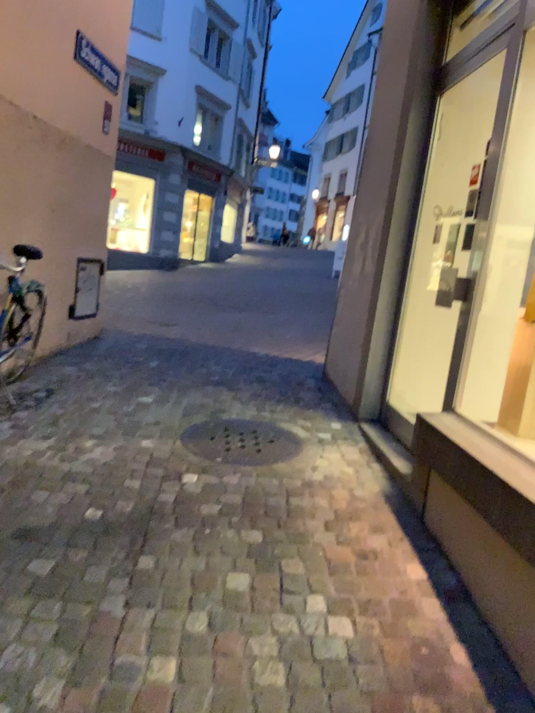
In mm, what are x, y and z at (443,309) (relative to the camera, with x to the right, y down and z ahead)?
(1144, -256, 3861)

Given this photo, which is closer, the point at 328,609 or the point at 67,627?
the point at 67,627

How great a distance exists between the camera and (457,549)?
88.8 inches

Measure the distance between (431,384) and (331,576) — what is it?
6.86ft

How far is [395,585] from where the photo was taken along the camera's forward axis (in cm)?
222

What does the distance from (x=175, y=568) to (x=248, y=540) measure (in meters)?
0.35

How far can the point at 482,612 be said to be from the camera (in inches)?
79.2

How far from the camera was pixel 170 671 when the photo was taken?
172 centimetres

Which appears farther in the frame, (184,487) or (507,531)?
(184,487)

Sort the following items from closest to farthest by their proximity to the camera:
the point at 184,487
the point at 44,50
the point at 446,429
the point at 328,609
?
the point at 328,609 < the point at 446,429 < the point at 184,487 < the point at 44,50

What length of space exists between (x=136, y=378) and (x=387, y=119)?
2.54 metres

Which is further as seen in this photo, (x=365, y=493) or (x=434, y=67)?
(x=434, y=67)

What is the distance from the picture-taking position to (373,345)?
3.91m

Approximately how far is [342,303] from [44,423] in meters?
2.38

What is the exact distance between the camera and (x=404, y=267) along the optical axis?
384 cm

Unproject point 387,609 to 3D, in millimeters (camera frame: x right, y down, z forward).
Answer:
(419, 906, 2064)

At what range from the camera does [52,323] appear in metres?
4.68

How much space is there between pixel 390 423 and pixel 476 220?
1.54 m

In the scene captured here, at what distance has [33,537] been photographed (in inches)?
90.5

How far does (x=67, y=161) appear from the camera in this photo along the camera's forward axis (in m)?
4.65

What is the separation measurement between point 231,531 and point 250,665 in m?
0.78

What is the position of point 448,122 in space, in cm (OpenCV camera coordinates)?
(117, -145, 382)

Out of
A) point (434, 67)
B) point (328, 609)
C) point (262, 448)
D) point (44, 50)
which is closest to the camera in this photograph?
point (328, 609)
